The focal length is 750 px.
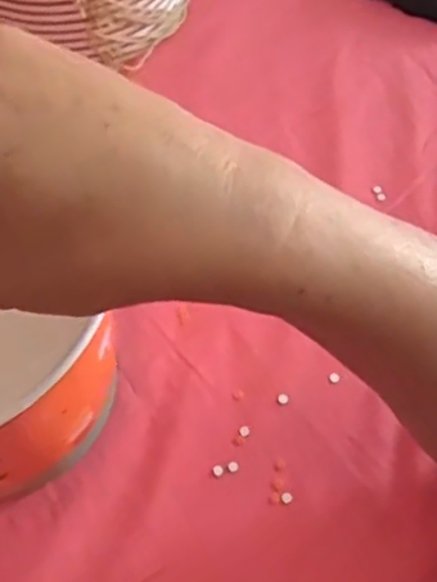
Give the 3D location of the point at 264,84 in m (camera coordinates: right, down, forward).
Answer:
(0.033, -0.151, 0.538)

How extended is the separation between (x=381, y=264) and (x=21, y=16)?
0.374 m

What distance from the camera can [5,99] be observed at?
0.198m

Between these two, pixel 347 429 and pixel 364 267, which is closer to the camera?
pixel 364 267

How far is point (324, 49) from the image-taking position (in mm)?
543

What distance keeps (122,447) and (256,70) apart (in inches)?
11.53

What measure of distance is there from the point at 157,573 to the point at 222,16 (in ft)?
1.326

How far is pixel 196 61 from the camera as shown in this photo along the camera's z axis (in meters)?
0.553

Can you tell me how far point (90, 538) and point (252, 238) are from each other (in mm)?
235

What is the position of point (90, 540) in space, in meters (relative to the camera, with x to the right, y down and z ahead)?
(-0.063, 0.124, 0.385)

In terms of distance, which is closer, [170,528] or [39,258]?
[39,258]

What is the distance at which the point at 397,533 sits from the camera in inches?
15.42

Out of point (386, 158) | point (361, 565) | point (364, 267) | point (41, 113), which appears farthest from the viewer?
point (386, 158)

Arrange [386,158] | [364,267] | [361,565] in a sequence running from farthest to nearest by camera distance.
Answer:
[386,158] → [361,565] → [364,267]

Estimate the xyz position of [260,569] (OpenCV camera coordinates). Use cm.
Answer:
(2.1, 13.9, 38.4)

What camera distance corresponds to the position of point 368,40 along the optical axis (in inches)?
21.56

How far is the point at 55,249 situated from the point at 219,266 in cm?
4.5

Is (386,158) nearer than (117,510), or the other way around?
(117,510)

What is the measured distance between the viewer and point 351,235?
0.756 feet

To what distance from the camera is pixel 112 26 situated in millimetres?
510

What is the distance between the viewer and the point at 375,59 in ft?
1.773

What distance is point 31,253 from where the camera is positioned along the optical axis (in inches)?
8.22

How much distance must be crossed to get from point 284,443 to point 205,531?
2.40 inches
